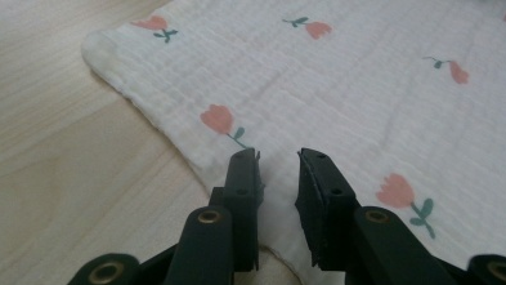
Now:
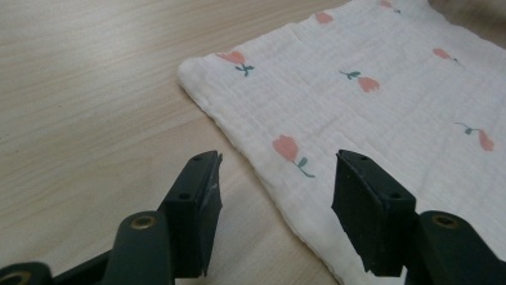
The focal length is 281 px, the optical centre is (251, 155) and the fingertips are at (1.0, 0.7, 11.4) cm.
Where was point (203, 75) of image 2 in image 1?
[112, 49]
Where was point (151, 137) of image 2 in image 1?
[56, 133]
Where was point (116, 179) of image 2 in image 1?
[12, 191]
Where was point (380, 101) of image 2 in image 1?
[332, 46]
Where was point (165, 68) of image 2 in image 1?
[71, 50]
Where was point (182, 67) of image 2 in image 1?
[85, 43]
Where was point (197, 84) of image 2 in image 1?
[107, 61]
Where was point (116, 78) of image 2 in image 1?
[8, 70]
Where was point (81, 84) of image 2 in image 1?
out of view
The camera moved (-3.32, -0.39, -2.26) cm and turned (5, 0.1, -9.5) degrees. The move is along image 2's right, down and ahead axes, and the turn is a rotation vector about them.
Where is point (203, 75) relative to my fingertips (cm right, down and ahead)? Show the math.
Match in image 1: (112, 49)
Lens distortion: small
Corrected for the turn = (112, 49) rotated by (-5, -0.1, 9.5) degrees = (133, 55)
Shift in x = 133 - 203 = -70 px
Pixels from centre = 133 - 251 = -118 px
Depth = (focal length * move right - pixels from centre * move ahead) / shift = (281 * (-3.32) - (-118) * (-2.26)) / (-70) = (-932.92 - 266.68) / (-70) = -1199.6 / (-70) = 17.1 cm
Right of the camera = (x - centre x) * depth / focal length = (203 - 251) * 17.1 / 281 = -2.9 cm
Down from the camera = (y - centre y) * depth / focal length = (75 - 155) * 17.1 / 281 = -4.9 cm
From the fingertips = (right, down, depth) - fingertips = (-2.9, -4.9, 17.1) - (1.0, 0.7, 11.4) = (-3.9, -5.6, 5.7) cm
Is that point where the fingertips would close? no
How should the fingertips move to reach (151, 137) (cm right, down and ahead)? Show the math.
Match in image 1: (56, 133)
Lens distortion: small
Corrected for the turn = (56, 133) rotated by (-5, -0.1, 9.5) degrees = (61, 126)
Shift in x = 61 - 151 = -90 px
Pixels from centre = 61 - 251 = -190 px
Depth = (focal length * move right - pixels from centre * move ahead) / shift = (281 * (-3.32) - (-190) * (-2.26)) / (-90) = (-932.92 - 429.4) / (-90) = -1362.32 / (-90) = 15.1 cm
Right of the camera = (x - centre x) * depth / focal length = (151 - 251) * 15.1 / 281 = -5.4 cm
Down from the camera = (y - centre y) * depth / focal length = (137 - 155) * 15.1 / 281 = -1.0 cm
From the fingertips = (right, down, depth) - fingertips = (-5.4, -1.0, 15.1) - (1.0, 0.7, 11.4) = (-6.4, -1.7, 3.7) cm
Is that point where the fingertips would close? no
